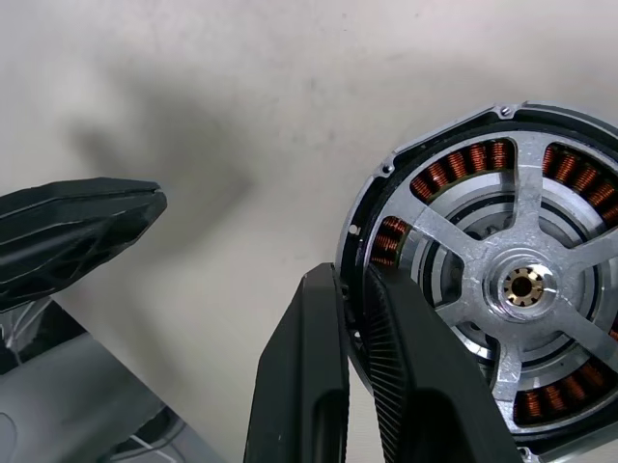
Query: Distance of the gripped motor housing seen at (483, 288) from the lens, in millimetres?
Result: approx. 88 millimeters
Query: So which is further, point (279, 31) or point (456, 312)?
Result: point (279, 31)
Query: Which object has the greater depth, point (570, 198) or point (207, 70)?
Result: point (207, 70)
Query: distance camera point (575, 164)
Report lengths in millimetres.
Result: approx. 88 millimeters
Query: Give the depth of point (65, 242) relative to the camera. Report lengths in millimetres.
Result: approx. 111 millimeters
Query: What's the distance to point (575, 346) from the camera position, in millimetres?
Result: approx. 87 millimeters
